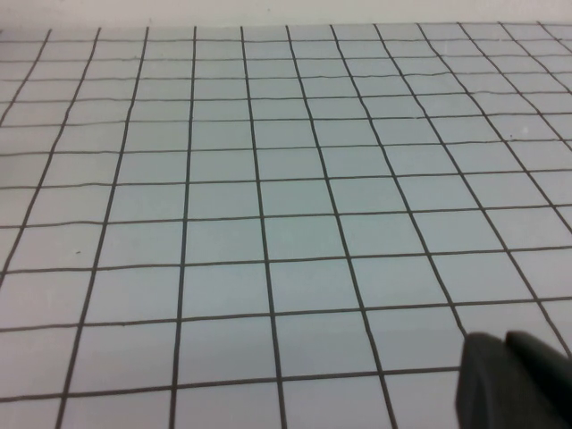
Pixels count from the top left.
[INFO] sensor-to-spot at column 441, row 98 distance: 45 centimetres
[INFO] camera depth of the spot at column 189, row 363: 25 centimetres
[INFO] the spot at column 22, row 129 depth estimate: 39 centimetres
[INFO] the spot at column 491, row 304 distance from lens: 29 centimetres
